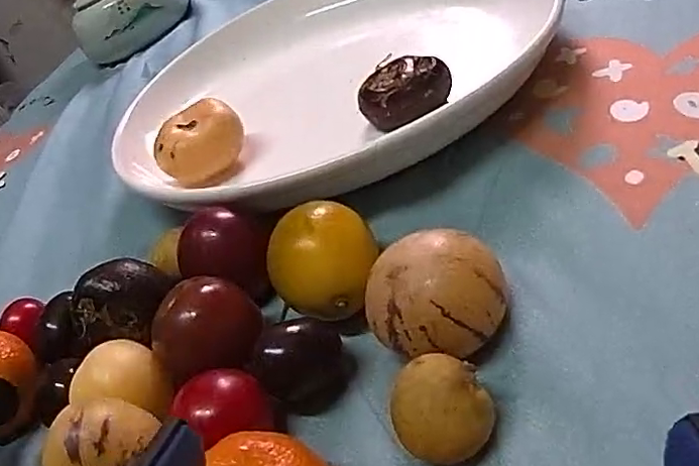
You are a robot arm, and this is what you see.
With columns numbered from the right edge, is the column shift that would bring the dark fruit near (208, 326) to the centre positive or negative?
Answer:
Negative.
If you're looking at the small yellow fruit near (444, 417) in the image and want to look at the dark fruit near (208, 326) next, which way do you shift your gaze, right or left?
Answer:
Left.
